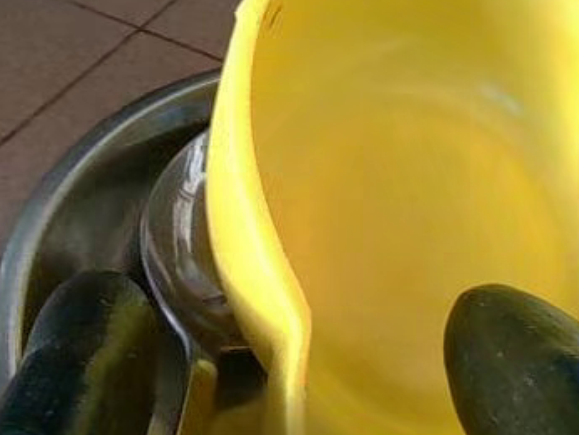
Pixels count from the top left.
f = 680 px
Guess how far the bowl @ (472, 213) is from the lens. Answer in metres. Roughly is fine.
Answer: About 0.16m.
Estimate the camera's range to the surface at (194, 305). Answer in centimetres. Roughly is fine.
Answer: It's 12cm away.
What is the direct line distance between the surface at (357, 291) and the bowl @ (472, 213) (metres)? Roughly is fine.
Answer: Somewhere around 0.04m.
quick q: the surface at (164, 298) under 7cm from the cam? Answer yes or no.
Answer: no
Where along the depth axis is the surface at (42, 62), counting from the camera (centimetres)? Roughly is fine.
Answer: The surface at (42, 62) sits about 21cm away.
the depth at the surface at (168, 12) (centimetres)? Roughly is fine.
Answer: Its depth is about 25cm.
